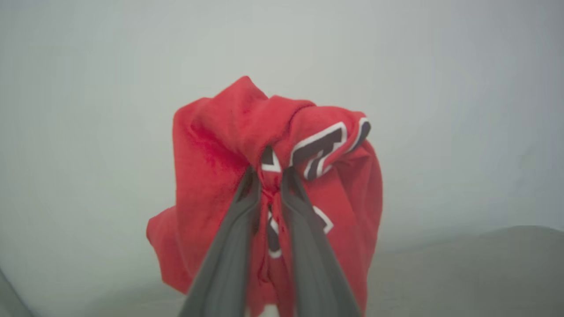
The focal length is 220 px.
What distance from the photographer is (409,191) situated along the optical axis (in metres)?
0.561

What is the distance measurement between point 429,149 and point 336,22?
0.381 meters

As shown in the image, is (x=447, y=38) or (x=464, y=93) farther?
(x=464, y=93)

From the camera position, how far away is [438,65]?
470 millimetres

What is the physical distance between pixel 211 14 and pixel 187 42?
0.062 meters

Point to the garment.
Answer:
(220, 176)

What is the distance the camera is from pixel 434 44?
0.455 meters

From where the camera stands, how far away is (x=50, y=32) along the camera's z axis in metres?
0.319

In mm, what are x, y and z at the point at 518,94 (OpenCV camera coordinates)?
(644, -154, 547)

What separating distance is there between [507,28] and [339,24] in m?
0.437

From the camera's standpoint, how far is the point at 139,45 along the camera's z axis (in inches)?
13.83

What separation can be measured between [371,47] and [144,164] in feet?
1.641

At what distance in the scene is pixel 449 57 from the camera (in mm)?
470

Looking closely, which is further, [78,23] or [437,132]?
[437,132]

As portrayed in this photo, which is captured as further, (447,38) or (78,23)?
(447,38)

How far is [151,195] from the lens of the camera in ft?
1.413

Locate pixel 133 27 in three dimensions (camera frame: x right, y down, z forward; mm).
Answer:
(-239, -201, 343)

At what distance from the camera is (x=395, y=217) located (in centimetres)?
57.8
